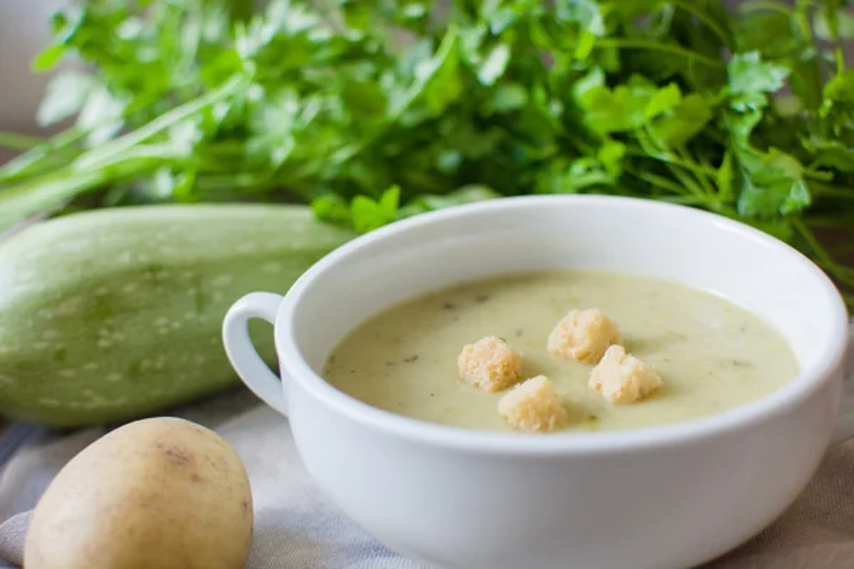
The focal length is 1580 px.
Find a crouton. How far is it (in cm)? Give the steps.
Position in the image: (624, 377)
Endpoints: (591, 371), (662, 384)
Span in pixels = √((662 - 591)² + (384 - 371)²) = 72 px
True span ≈ 1.6 cm
Distance from the camera = focal length × true span / span in pixels = 1580 × 1.6 / 72 = 35.1 cm
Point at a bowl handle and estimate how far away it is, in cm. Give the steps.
Position in the image: (248, 352)
Endpoints: (244, 296), (285, 416)
Span in pixels = √((285 - 244)² + (416 - 296)²) = 127 px
True span ≈ 3.0 cm
Distance from the camera = focal length × true span / span in pixels = 1580 × 3.0 / 127 = 37.3 cm
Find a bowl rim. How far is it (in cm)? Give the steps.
Position in the image: (561, 438)
Endpoints: (279, 353), (843, 353)
Span in pixels = 843 - 279 = 564 px
True span ≈ 11.4 cm
Distance from the camera = focal length × true span / span in pixels = 1580 × 11.4 / 564 = 31.9 cm
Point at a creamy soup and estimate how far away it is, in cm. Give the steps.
Position in the image: (525, 319)
Endpoints: (329, 357), (790, 349)
Span in pixels = √((790 - 329)² + (357 - 349)²) = 461 px
True span ≈ 11.2 cm
Distance from the camera = focal length × true span / span in pixels = 1580 × 11.2 / 461 = 38.4 cm
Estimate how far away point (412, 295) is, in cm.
41.4
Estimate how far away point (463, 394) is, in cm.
36.1
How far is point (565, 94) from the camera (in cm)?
47.7
